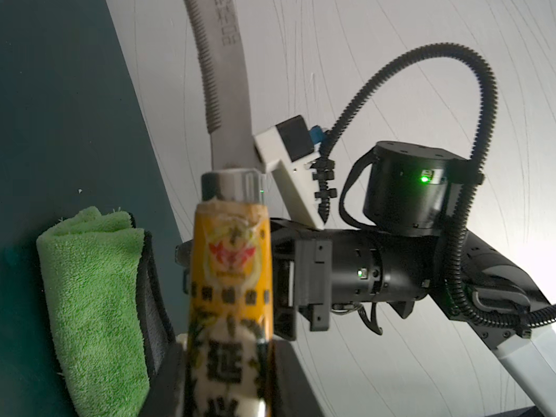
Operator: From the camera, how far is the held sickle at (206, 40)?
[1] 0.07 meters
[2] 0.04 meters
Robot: [1]
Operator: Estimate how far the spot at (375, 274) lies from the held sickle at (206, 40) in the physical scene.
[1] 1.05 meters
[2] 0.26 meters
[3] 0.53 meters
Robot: [2]
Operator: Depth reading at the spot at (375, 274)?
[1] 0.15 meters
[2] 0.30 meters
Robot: [2]
